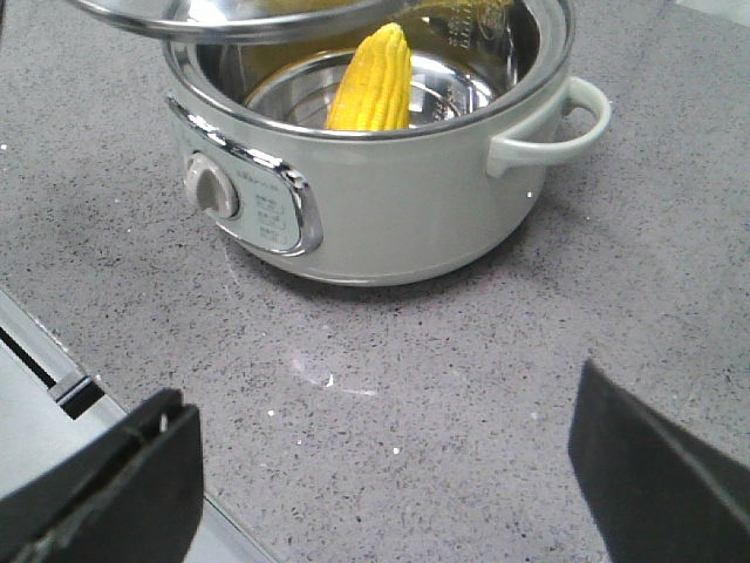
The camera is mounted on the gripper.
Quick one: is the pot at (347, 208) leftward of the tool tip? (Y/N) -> Y
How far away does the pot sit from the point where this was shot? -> Around 11.8 inches
